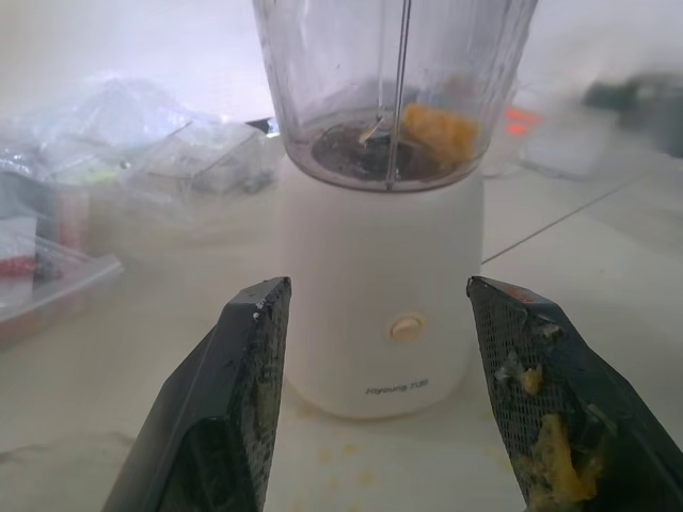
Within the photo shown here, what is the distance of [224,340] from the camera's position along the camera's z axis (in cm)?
7.0

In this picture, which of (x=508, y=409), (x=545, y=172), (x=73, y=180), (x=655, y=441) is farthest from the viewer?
(x=545, y=172)

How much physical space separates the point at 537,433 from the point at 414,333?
157mm

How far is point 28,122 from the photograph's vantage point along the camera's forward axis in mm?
446

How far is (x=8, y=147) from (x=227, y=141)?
8.51 inches

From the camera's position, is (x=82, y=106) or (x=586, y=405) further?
(x=82, y=106)

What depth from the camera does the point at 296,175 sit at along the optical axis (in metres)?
0.21

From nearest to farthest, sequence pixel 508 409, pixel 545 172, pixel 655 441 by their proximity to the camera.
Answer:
pixel 655 441 → pixel 508 409 → pixel 545 172

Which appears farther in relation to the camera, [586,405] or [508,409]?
[508,409]

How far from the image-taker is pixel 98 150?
1.468ft

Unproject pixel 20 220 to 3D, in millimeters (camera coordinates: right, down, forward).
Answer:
(-260, -33, 337)

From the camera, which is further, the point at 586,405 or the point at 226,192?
the point at 226,192

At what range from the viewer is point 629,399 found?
0.199 ft

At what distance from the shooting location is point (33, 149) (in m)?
0.41

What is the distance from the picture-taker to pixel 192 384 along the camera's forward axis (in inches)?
2.48

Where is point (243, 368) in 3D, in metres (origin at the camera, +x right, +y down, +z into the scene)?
(-0.015, 0.017, 0.064)

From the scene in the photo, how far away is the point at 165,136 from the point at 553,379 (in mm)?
512

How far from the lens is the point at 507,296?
83 millimetres

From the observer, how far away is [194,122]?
0.52 meters

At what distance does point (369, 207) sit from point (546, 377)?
0.450ft

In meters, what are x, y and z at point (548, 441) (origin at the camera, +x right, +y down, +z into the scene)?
(0.033, 0.029, 0.067)

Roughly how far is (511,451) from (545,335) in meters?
0.03

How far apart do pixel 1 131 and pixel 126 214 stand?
149 mm
